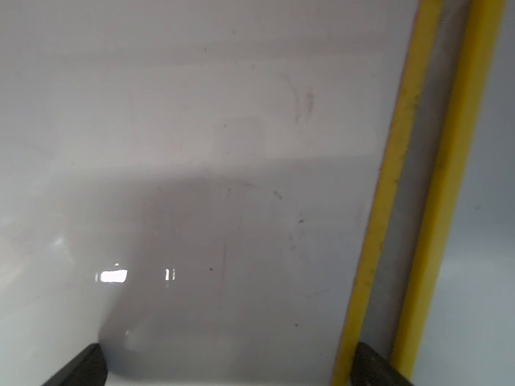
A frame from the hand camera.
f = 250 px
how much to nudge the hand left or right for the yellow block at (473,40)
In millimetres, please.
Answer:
71 mm to the right
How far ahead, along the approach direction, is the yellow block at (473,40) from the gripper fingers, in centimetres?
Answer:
About 2.3 cm
